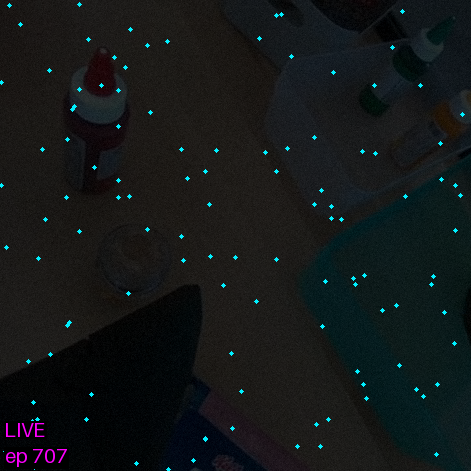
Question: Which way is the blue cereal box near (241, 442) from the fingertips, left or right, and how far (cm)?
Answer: 3.2 cm to the left

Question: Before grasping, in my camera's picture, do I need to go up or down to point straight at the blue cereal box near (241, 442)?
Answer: down

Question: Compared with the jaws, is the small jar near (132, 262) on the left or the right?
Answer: left

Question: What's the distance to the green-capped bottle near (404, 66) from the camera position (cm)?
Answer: 40.0 cm

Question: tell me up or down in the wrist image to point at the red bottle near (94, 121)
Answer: up

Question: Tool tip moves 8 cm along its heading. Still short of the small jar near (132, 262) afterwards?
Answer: yes

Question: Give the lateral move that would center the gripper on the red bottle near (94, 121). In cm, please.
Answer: 11.9 cm to the left

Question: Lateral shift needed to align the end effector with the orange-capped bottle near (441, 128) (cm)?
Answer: 12.1 cm to the right

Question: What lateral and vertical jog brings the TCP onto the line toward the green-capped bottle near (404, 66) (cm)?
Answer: 9.0 cm to the right; 6.2 cm up

